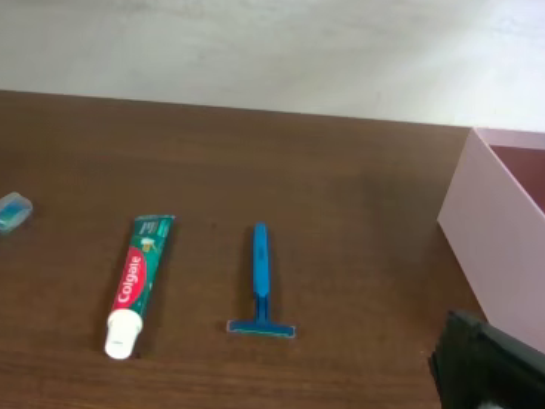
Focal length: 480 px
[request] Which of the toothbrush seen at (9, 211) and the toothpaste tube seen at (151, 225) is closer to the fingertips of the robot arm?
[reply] toothpaste tube
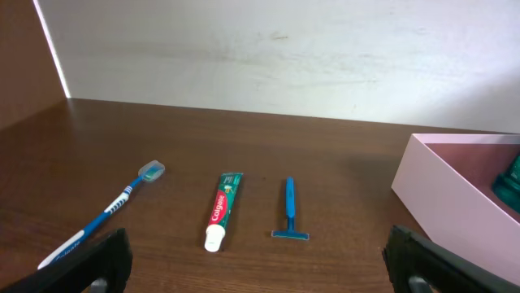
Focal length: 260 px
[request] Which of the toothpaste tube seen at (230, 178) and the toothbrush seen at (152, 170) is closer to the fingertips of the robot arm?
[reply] toothpaste tube
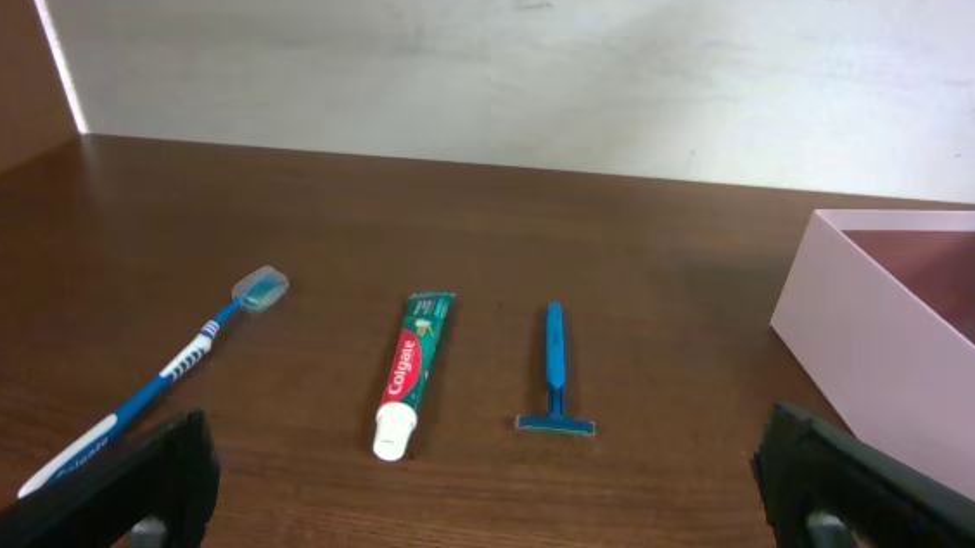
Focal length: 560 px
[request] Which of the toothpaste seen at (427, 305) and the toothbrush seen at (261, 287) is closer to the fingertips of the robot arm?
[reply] toothpaste
